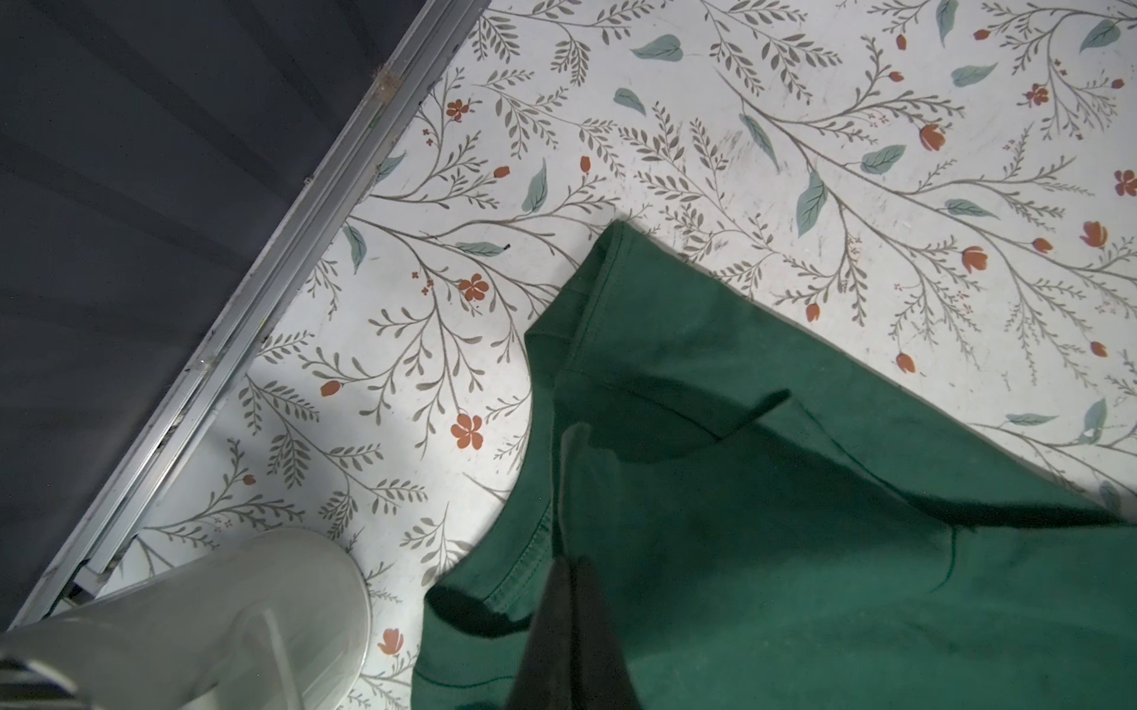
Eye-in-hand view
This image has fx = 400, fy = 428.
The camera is 22.0 cm above the tabletop.
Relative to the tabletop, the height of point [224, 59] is 3.4 cm.
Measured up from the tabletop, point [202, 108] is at 3.0 cm.
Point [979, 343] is 0.0 cm above the tabletop.
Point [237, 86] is 2.2 cm above the tabletop.
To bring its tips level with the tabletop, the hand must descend 12.0 cm.
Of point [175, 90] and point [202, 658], point [175, 90] is lower.
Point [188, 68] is 4.4 cm above the tabletop.
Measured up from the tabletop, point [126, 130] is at 4.9 cm.
